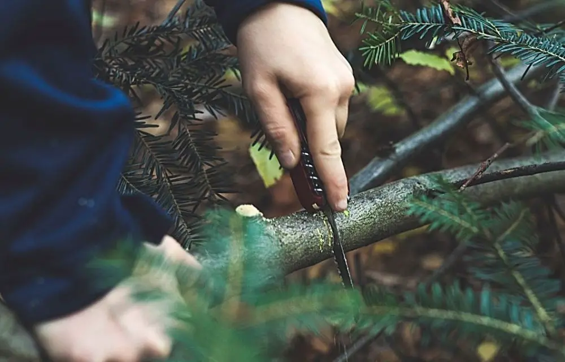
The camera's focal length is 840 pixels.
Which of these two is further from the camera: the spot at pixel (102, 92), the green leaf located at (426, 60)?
The green leaf located at (426, 60) is deeper.
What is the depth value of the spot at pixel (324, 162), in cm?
65.7 cm from the camera.
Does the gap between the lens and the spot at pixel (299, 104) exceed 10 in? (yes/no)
Yes.
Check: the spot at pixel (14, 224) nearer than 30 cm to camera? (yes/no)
No.
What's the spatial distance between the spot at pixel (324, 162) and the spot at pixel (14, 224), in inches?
Just about 9.5 in.
